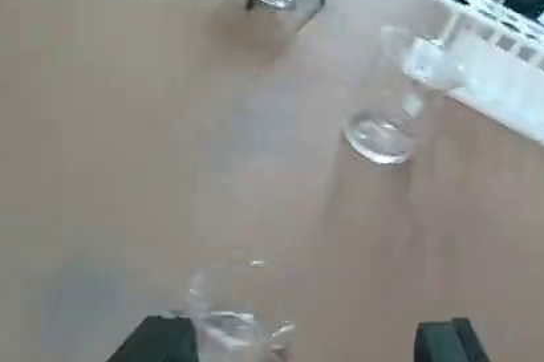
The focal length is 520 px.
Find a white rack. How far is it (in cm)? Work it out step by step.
Location: (526, 74)
Opposite edges: (490, 116), (539, 24)
Apparent size = √((539 - 490)² + (116 - 24)²) = 104 px
True size ≈ 11.7 cm
Distance from the camera = focal length × true size / apparent size = 520 × 11.7 / 104 = 58.5 cm
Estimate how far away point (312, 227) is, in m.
0.374
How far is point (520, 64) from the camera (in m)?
0.570
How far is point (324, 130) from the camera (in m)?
0.464
